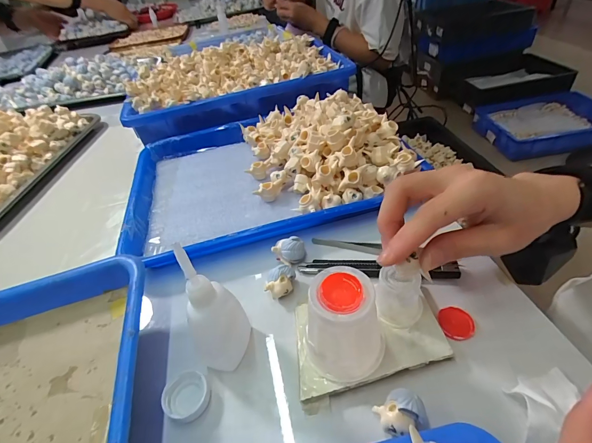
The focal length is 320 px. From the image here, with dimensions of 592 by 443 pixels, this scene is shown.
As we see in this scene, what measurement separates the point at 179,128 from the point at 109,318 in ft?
1.042

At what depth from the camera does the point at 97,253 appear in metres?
0.351

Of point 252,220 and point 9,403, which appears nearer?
point 9,403

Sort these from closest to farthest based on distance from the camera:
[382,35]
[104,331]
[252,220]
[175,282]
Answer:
1. [104,331]
2. [175,282]
3. [252,220]
4. [382,35]

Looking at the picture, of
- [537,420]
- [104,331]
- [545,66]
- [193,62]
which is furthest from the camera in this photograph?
[545,66]

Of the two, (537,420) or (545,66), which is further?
(545,66)

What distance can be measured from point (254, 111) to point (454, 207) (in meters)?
0.392

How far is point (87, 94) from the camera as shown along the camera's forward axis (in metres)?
0.683

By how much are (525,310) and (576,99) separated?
211.3 cm

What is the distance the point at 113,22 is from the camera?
3.542 feet

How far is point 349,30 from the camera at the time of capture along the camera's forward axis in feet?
3.014

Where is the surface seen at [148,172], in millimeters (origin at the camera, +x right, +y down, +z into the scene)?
(-200, -66, 430)

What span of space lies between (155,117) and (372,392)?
44.4cm

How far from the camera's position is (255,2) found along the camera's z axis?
46.30 inches

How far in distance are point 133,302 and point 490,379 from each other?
247 mm

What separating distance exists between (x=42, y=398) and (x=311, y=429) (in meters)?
0.181

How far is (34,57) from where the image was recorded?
977 millimetres

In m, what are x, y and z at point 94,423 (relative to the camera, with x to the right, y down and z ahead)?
(-0.126, 0.126, 0.199)

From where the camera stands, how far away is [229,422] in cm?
21.0

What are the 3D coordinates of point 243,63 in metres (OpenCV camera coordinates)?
(-0.095, -0.286, 0.574)

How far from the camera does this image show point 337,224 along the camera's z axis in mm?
332

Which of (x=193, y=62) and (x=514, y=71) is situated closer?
(x=193, y=62)

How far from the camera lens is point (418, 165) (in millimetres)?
327
